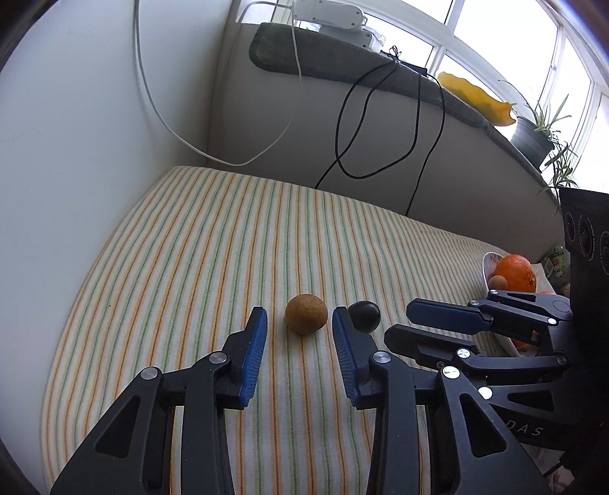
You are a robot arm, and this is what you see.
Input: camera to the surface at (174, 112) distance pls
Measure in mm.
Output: Measured from the camera, the surface at (174, 112) is 197 mm away.
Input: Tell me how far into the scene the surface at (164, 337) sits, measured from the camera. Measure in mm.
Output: The surface at (164, 337) sits 116 mm from the camera.
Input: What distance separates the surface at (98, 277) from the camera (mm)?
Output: Seen from the camera, the surface at (98, 277) lies at a depth of 123 mm.
